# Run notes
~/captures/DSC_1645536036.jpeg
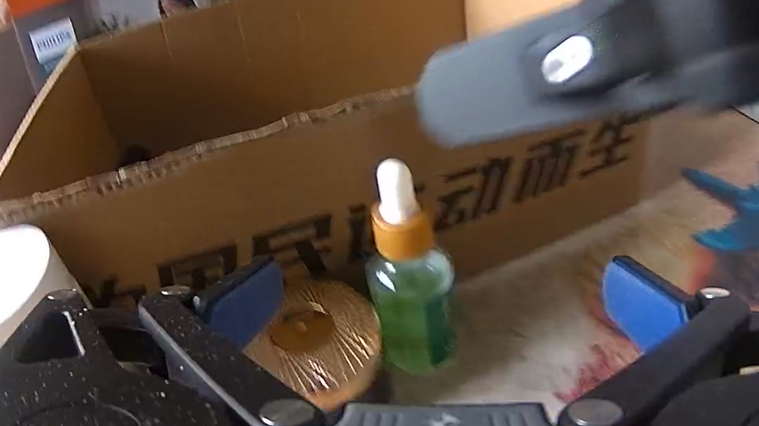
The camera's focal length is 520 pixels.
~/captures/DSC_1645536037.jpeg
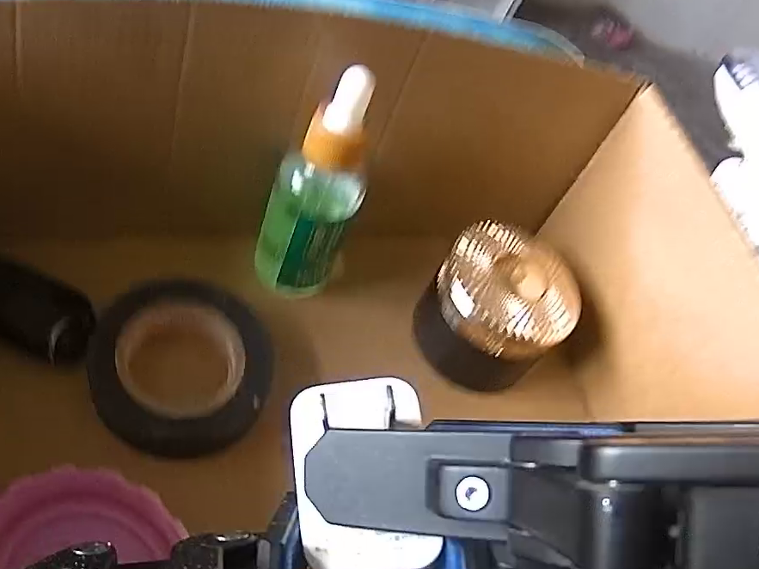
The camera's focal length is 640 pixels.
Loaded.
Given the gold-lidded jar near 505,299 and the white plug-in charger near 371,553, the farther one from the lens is the gold-lidded jar.
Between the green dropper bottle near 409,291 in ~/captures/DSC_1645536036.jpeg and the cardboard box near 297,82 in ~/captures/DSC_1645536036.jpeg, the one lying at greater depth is the cardboard box.
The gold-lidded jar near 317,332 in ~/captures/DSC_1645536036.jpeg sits 18.5 cm from the camera.
